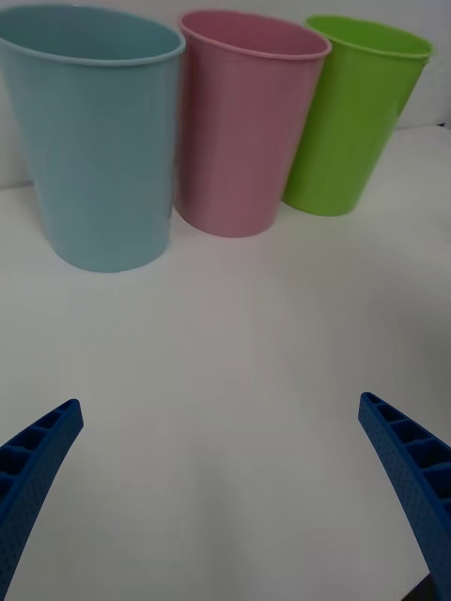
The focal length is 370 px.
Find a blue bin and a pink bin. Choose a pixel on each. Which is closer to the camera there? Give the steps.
Blue bin: pixel (94, 141), depth ~ 31.9 cm
Pink bin: pixel (244, 122), depth ~ 39.4 cm
Comparison: 31.9 < 39.4
Answer: blue bin
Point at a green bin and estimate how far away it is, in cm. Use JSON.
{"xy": [352, 113], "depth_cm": 46.1}
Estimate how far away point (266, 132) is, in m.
0.405
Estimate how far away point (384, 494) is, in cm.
30.6
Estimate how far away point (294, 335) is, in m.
0.409
